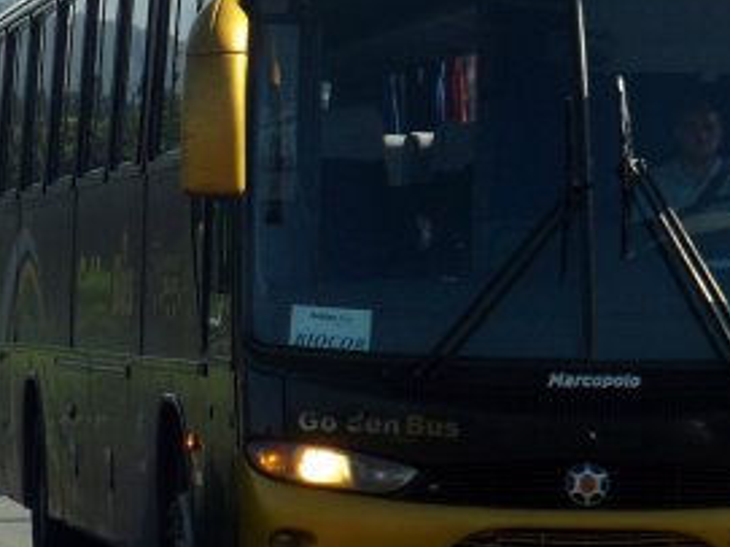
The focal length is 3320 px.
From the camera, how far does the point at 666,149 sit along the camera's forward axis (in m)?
12.1

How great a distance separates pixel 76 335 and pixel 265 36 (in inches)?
193

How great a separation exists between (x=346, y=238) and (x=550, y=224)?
0.76 metres

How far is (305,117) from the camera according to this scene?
40.2 ft

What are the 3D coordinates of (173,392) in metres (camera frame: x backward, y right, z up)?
(-13.80, -0.80, -0.49)

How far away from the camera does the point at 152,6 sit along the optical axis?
14.9 meters

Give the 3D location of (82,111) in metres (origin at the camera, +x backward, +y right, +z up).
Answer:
(-16.85, -1.44, 0.82)

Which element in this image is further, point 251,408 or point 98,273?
point 98,273

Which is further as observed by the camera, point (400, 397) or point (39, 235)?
point (39, 235)

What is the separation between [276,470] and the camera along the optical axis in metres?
12.0

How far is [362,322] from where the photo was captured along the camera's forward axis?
12.0 meters

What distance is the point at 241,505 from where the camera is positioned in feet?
39.9

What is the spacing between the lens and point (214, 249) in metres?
12.8

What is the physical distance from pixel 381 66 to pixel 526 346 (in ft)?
3.94

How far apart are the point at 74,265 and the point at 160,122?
106 inches

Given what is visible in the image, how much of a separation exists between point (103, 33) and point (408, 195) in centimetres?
455

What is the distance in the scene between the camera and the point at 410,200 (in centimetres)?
1208

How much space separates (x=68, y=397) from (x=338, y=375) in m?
5.42

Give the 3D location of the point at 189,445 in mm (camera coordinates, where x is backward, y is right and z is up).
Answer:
(-13297, -702, -691)

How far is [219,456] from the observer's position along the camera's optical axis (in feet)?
41.4

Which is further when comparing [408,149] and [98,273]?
[98,273]
